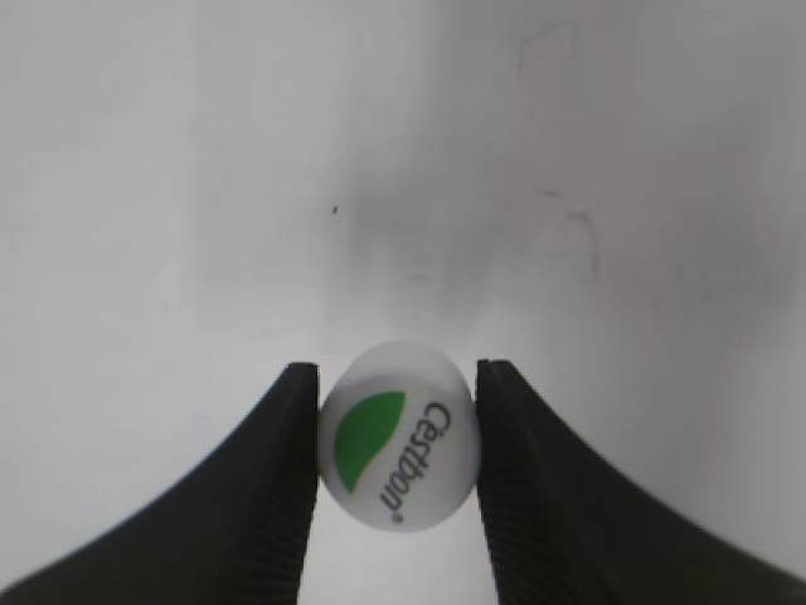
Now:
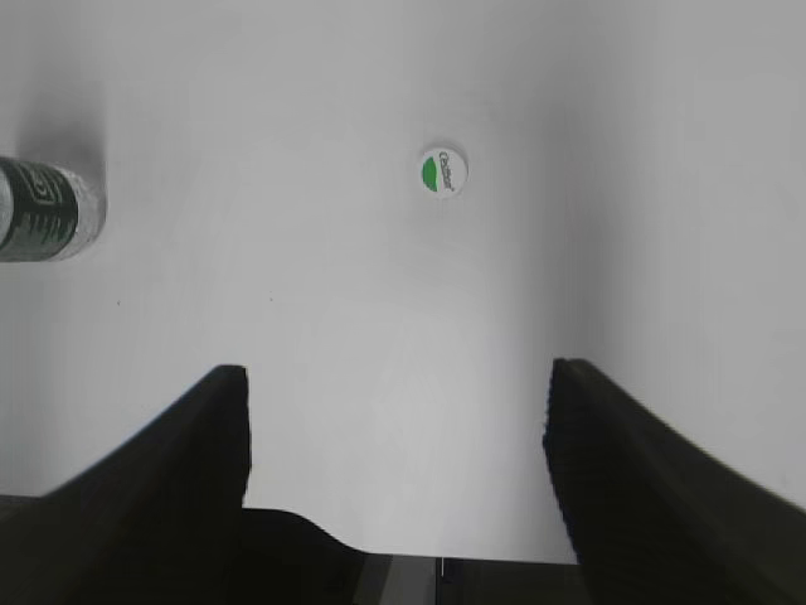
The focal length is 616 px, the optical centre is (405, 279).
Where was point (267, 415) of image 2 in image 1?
out of view
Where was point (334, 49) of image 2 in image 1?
[185, 21]
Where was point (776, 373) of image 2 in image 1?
out of view
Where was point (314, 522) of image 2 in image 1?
out of view
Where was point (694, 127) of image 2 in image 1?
out of view
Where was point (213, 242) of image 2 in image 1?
out of view
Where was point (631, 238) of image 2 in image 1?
out of view
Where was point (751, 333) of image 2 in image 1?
out of view
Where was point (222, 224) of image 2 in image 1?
out of view
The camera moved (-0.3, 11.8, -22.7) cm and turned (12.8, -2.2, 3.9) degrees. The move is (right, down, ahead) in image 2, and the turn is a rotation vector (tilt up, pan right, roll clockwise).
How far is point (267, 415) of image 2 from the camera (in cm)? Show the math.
In image 1: out of view, so can't triangulate
Depth ≈ 39.4 cm
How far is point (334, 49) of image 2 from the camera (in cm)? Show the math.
In image 1: (185, 21)
Lens distortion: small
Corrected for the turn = (185, 21) rotated by (-12.8, 2.2, -3.9) degrees = (213, 187)
Disparity in y = 187 − 49 = 138 px
Pixels from centre = 187 − 279 = -92 px
Depth = (focal length × move down − pixels from centre × move ahead) / disparity = (616 × 11.8 − (-92) × (-22.7)) / 138 = (7268.8 − 2088.4) / 138 = 5180.4 / 138 = 37.5 cm
